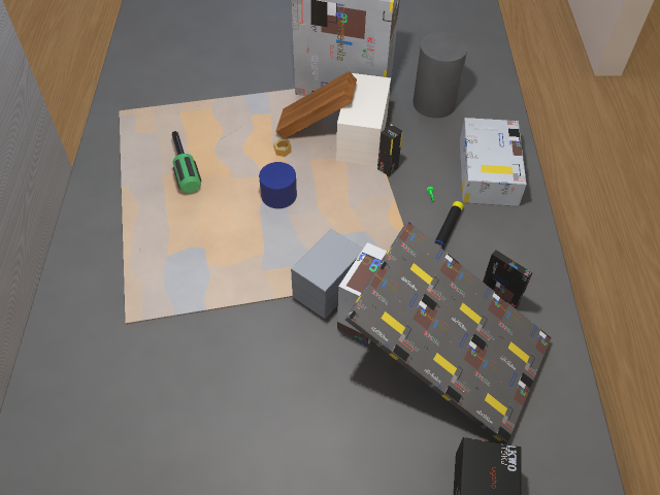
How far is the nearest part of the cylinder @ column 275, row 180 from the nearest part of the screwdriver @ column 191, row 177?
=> 69 mm
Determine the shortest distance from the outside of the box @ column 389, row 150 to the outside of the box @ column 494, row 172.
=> 77 mm
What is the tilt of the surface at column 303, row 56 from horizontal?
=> 90 degrees
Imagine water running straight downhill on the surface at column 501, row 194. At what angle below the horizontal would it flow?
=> 90 degrees
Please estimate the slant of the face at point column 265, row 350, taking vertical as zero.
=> 90 degrees
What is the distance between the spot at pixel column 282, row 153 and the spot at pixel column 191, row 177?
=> 118 mm
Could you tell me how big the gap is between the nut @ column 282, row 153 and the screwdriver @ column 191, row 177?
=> 97 mm
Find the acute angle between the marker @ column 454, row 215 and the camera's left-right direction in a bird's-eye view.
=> 64 degrees
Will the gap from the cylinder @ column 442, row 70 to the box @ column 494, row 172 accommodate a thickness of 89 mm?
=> No
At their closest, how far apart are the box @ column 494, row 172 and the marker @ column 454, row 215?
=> 10 mm
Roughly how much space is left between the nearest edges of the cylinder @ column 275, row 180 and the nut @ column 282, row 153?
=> 41 mm
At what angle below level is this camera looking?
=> 53 degrees
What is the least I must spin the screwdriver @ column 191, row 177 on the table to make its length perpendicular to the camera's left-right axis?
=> 20 degrees
